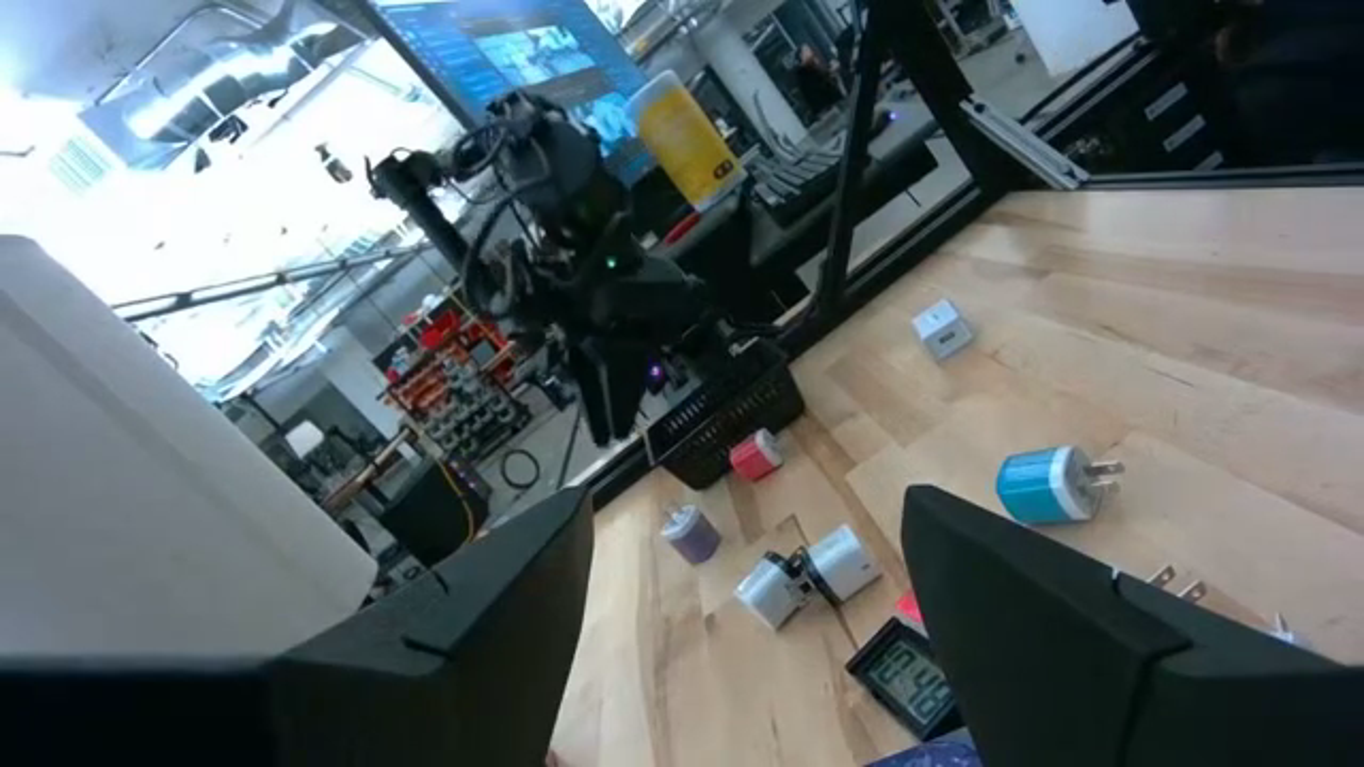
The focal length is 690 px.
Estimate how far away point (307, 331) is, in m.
3.887
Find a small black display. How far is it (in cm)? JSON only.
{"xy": [891, 667], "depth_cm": 30.5}
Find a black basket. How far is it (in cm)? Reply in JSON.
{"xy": [747, 401], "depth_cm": 61.3}
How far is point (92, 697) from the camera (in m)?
0.035
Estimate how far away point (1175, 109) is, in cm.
69.6
